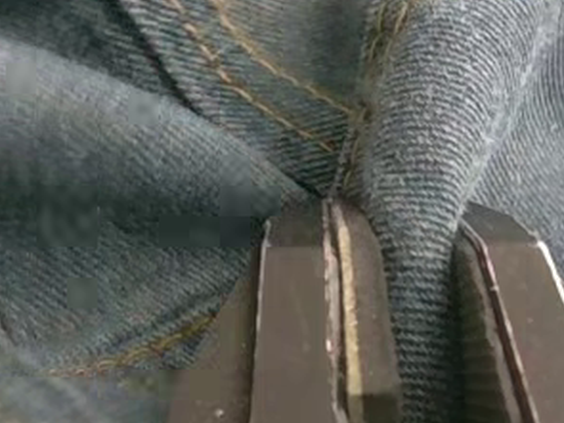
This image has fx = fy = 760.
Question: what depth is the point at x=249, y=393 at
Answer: 6.3 cm

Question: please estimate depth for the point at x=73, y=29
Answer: 9.7 cm

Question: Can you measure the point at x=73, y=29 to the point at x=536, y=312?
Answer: 6.6 cm

